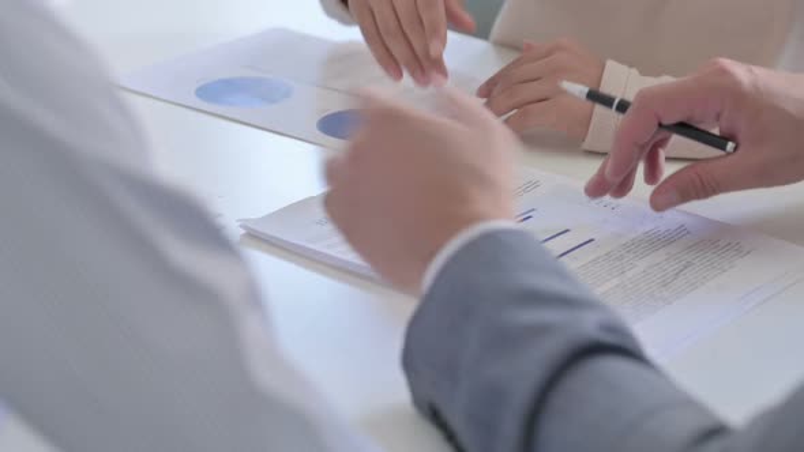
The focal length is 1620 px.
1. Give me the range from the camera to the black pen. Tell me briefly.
That's 113.6 centimeters.
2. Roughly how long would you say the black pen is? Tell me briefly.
Somewhere around 13.0 centimeters.
